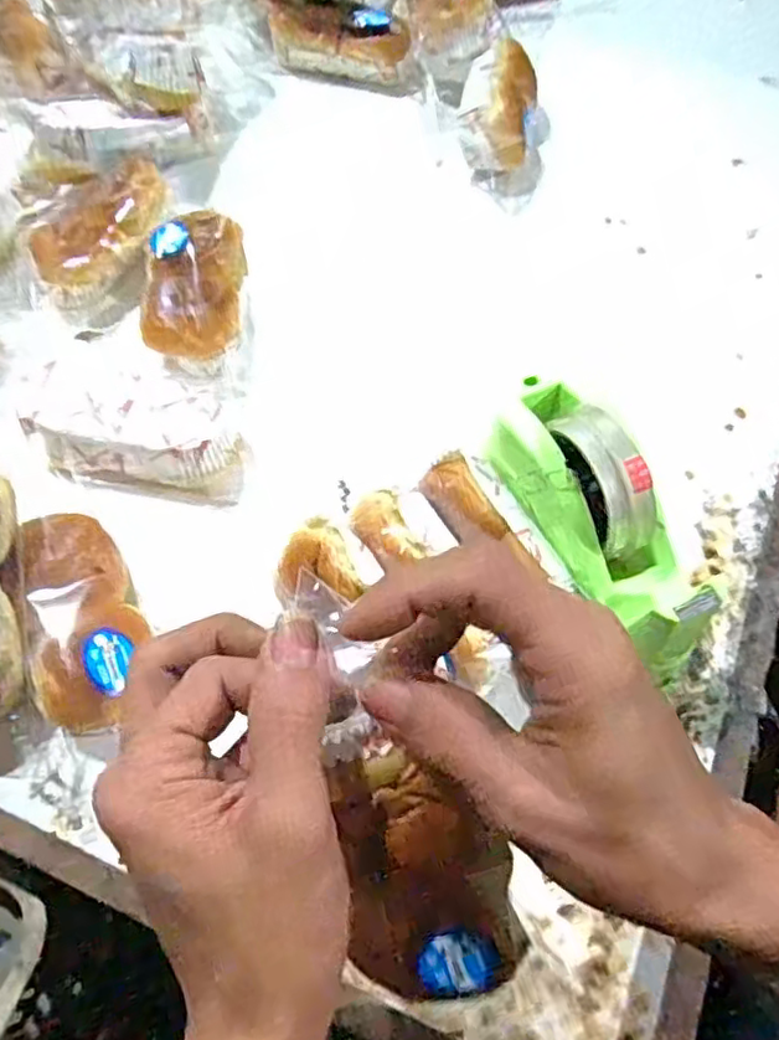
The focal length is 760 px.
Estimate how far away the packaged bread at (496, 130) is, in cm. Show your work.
Endpoints: (484, 52), (522, 200)
Actual span ≈ 14.1 cm
Span in the image = √((522 − 484)² + (200 − 52)²) = 153 px
Distance = focal length × actual span / span in the image = 760 × 14.1 / 153 = 70.0 cm
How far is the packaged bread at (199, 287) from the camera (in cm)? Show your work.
Endpoints: (206, 210), (189, 364)
Actual span ≈ 12.0 cm
Span in the image = √((206 − 189)² + (364 − 210)²) = 155 px
Distance = focal length × actual span / span in the image = 760 × 12.0 / 155 = 58.8 cm
